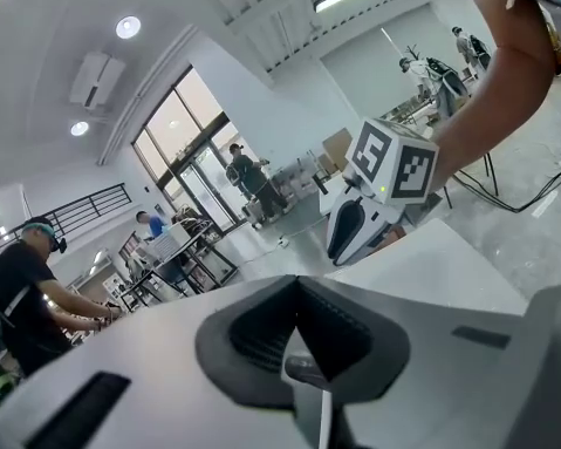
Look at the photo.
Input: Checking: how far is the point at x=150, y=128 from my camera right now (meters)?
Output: 4.4 m
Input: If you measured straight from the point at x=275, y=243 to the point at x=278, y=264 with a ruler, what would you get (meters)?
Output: 0.5 m
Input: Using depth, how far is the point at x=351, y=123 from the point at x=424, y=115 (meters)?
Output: 1.6 m
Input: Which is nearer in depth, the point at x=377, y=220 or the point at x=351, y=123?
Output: the point at x=377, y=220
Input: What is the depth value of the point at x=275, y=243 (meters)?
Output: 2.7 m
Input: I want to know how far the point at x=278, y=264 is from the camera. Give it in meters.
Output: 2.2 m
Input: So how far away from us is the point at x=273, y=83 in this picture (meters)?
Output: 3.1 m
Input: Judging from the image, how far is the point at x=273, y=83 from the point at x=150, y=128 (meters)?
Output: 4.2 m
